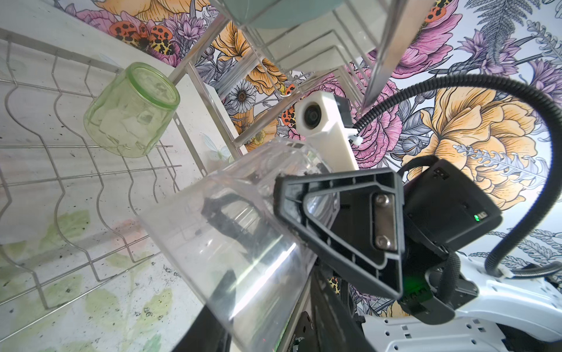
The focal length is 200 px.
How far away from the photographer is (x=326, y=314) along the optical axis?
0.246ft

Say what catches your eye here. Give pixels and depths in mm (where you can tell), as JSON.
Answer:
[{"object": "clear tumbler", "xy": [258, 258]}, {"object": "green tumbler", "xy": [130, 113], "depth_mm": 229}]

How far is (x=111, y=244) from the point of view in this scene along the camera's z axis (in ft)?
0.815

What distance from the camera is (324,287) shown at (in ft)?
0.275

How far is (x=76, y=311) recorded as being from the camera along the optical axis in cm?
19.7

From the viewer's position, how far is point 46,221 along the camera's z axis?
211mm

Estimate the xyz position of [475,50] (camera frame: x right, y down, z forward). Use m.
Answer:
(0.528, -0.288, 0.515)

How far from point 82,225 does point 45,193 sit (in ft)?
0.162

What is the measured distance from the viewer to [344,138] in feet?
0.552

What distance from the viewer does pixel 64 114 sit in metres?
0.280

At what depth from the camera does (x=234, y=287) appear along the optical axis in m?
0.066

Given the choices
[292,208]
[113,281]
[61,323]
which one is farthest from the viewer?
[113,281]

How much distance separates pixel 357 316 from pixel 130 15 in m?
0.764

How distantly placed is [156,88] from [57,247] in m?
0.193

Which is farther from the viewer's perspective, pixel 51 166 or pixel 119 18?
pixel 119 18

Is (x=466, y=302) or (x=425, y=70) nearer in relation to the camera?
(x=466, y=302)

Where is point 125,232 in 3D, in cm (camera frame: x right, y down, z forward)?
(-20.1, 8.0, 26.7)

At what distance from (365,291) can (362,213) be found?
38mm
